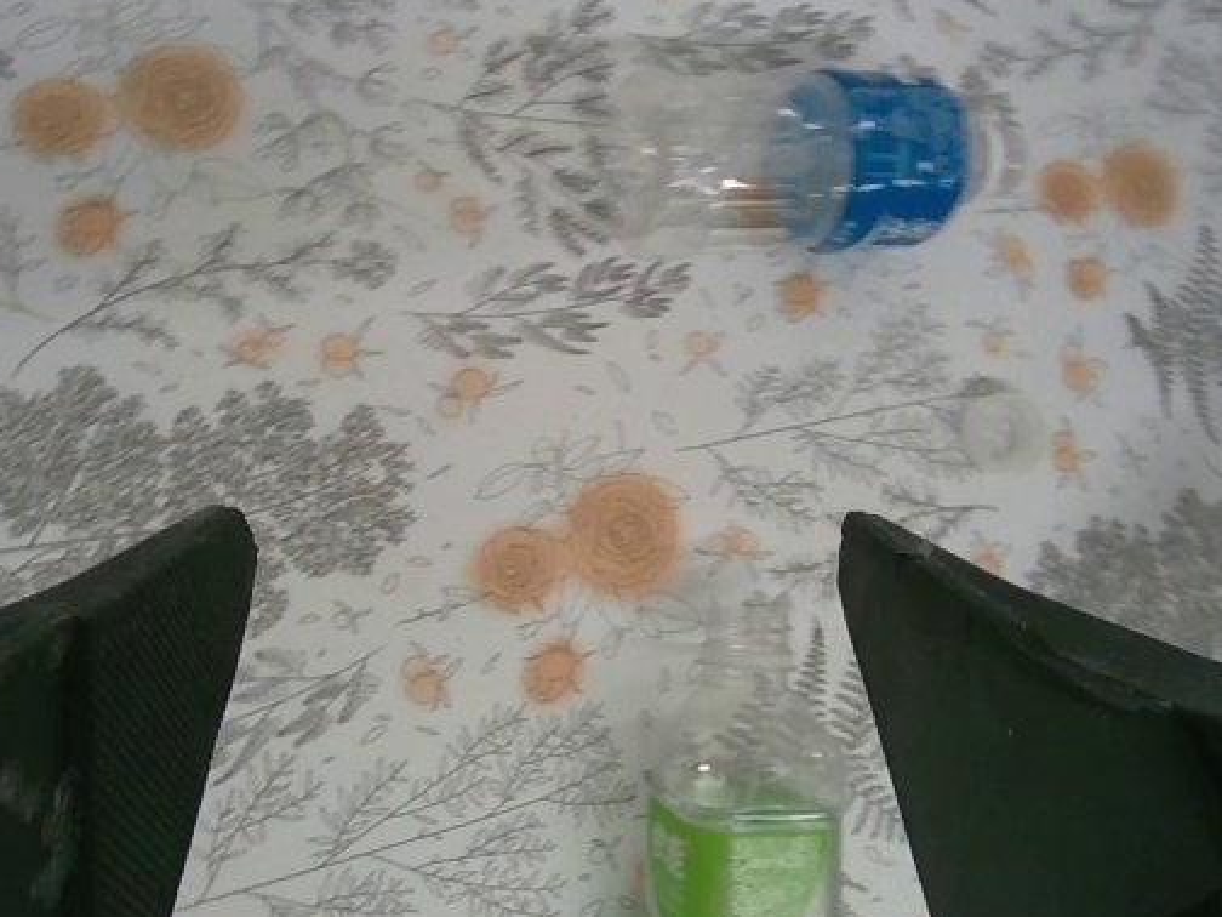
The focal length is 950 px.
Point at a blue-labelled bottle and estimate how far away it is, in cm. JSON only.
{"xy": [830, 158], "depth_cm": 33.0}
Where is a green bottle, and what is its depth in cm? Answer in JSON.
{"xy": [750, 772], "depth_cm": 34.4}
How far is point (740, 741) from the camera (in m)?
0.350
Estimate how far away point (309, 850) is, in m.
0.313
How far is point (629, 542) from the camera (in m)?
0.350
